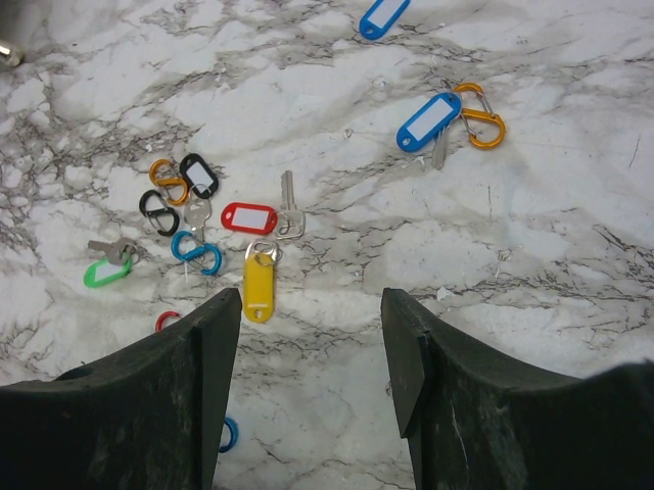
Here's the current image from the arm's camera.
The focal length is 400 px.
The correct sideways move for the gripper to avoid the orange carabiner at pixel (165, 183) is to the right.
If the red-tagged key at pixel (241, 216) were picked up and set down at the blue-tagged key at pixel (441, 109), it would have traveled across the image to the right.
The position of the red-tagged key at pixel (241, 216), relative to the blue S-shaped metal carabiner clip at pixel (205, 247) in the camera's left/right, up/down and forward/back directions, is 2.6 cm to the right, 2.3 cm up and 0.2 cm forward.
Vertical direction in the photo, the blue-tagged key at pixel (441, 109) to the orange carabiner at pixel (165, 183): down.
